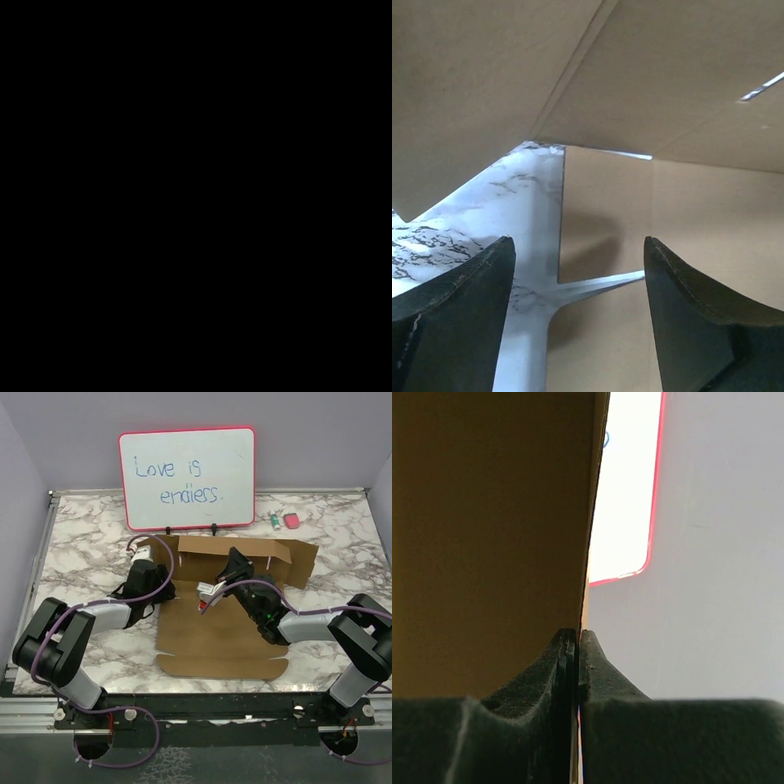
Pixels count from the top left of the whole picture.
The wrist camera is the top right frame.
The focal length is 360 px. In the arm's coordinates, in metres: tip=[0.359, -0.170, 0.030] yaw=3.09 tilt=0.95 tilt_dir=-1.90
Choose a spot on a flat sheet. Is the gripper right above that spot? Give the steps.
Flat sheet: at (736, 237)
Spot straight below the gripper: (566, 241)
Offset right in the image ≈ 0.100 m
Offset up in the image ≈ -0.001 m
Image right, in the arm's axes = (cos(yaw), sin(yaw)) = (cos(3.09), sin(3.09)) = (-0.999, 0.052)
Image up, in the arm's axes = (-sin(yaw), cos(yaw)) = (-0.052, -0.999)
Move = offset right * image right + offset up * image up = 0.100 * (-0.999, 0.052) + (-0.001) * (-0.052, -0.999) = (-0.100, 0.006) m
New position = tip + move = (0.359, -0.170) + (-0.100, 0.006) = (0.259, -0.164) m
Distance to move = sqrt((-0.100)^2 + 0.006^2) = 0.100 m
Lined up (within 0.02 m)? 0.100 >= 0.02, so no
